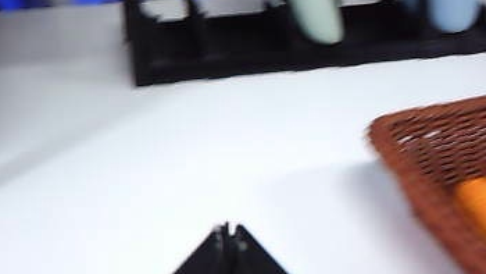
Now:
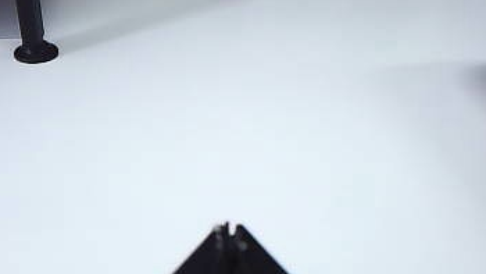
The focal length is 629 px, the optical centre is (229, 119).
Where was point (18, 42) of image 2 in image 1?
out of view
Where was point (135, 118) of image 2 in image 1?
[55, 260]
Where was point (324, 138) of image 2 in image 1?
hidden
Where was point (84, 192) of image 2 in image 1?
out of view
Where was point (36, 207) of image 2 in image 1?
out of view
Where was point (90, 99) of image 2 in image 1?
[13, 243]
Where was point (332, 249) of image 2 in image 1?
out of view
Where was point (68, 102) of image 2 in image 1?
out of view
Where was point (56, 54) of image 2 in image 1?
out of view
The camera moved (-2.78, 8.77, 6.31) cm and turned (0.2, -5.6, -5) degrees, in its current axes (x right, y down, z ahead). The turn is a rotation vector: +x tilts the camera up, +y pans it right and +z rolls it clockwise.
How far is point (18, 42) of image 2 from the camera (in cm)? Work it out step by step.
Match in image 1: out of view, so can't triangulate
Estimated depth ≈ 44.6 cm
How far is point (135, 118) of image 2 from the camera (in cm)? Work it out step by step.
Match in image 1: (55, 260)
Lens distortion: small
Without the rotation = (55, 260) rotated by (-0.2, 5.6, 5) degrees = (108, 246)
Shift in y = 246 - 118 = 128 px
Pixels from centre = 246 - 119 = 127 px
Depth = (focal length × move down - pixels from centre × move ahead) / shift = (629 × 8.77 - 127 × 6.31) / 128 = (5516.33 - 801.37) / 128 = 4714.96 / 128 = 36.8 cm
